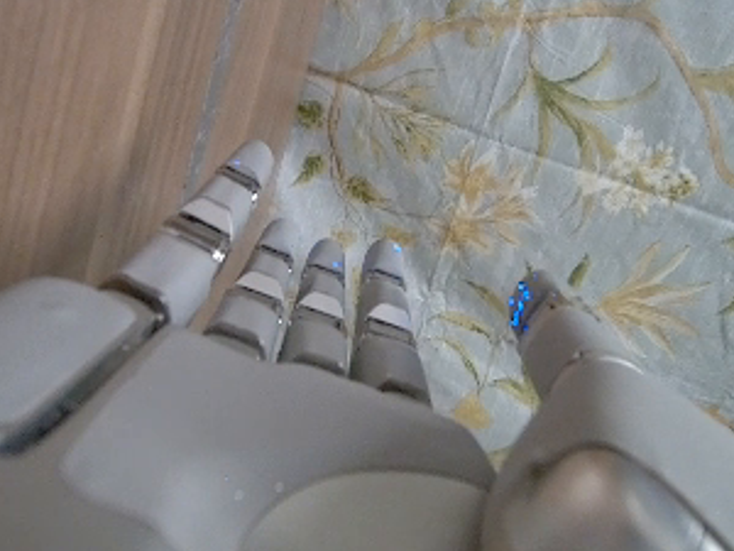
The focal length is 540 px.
| range to pixel 174,143 | 23.0 cm. |
| distance pixel 620,33 to pixel 248,123 | 33.6 cm. |
| more remote of pixel 620,33 and pixel 103,231 | Pixel 620,33. |
| pixel 402,23 range from camera | 48.2 cm. |
| distance camera to pixel 664,363 | 56.7 cm. |
| range to pixel 595,33 | 46.5 cm. |
| distance camera to pixel 248,123 | 33.7 cm. |
| range pixel 595,33 to pixel 103,231 | 43.9 cm. |
